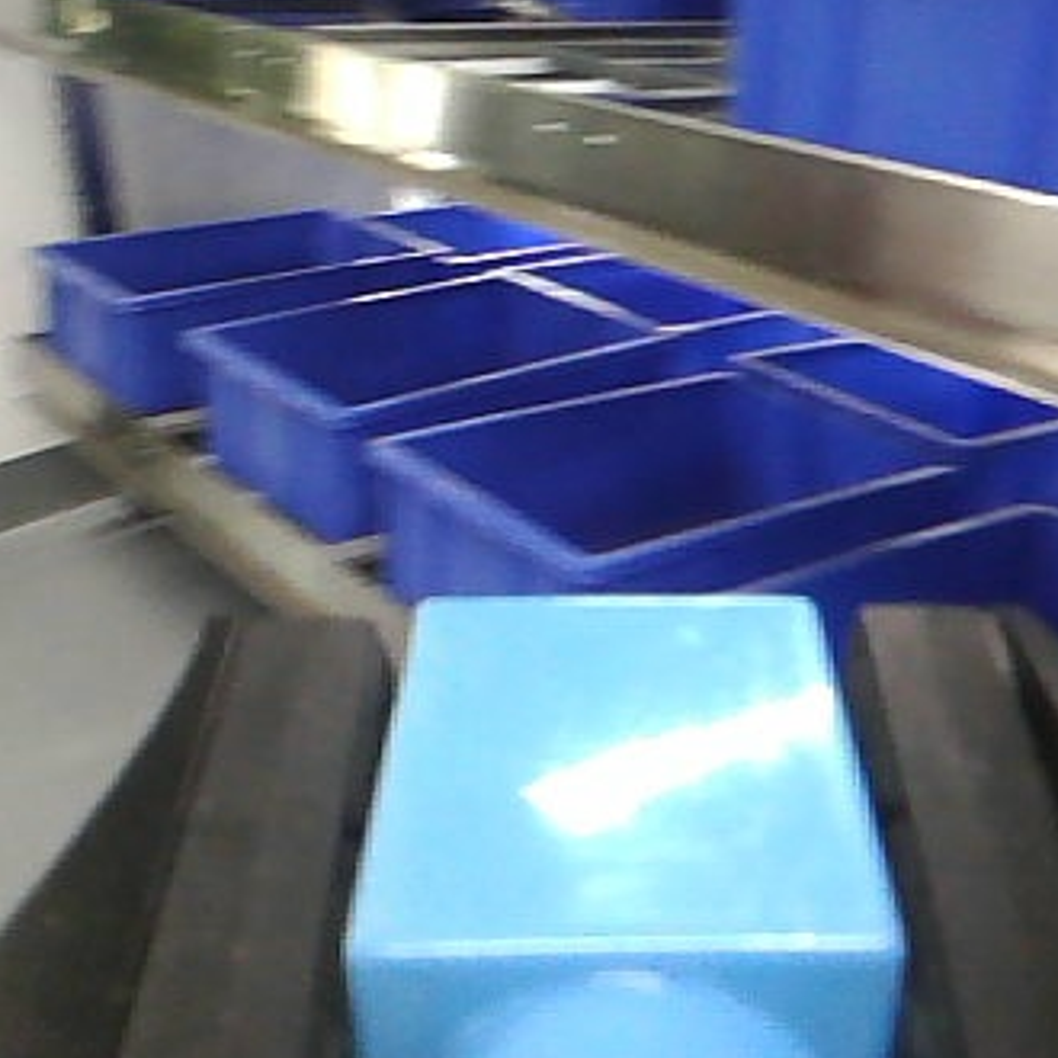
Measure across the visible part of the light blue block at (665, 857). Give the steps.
True size ≈ 3.0 cm
Opposite edges: (363, 857), (886, 857)
Apparent size = 886 - 363 = 523 px
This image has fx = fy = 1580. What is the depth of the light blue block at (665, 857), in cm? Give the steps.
Depth = focal length · true size / apparent size = 1580 · 3.0 / 523 = 9.1 cm
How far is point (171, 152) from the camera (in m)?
2.404
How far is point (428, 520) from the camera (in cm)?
151.4
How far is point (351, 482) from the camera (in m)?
1.662
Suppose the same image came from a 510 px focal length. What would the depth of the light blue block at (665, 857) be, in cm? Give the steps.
Depth = focal length · true size / apparent size = 510 · 3.0 / 523 = 2.9 cm
